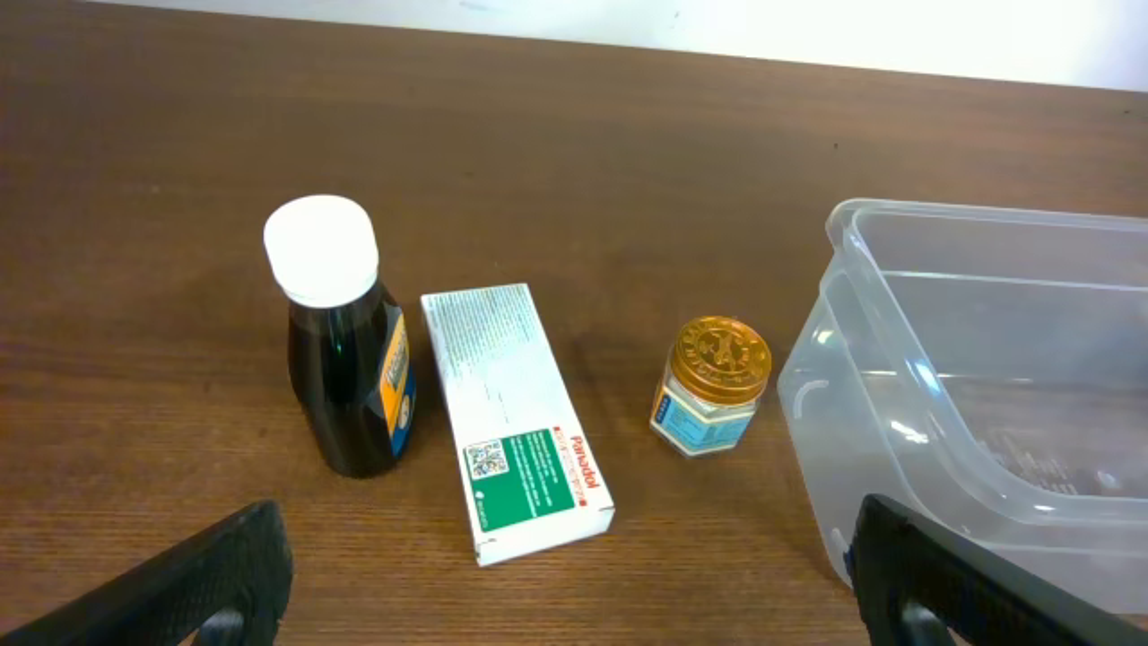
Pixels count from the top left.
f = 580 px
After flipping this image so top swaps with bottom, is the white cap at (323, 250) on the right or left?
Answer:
left
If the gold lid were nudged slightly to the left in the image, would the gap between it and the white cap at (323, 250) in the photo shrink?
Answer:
yes
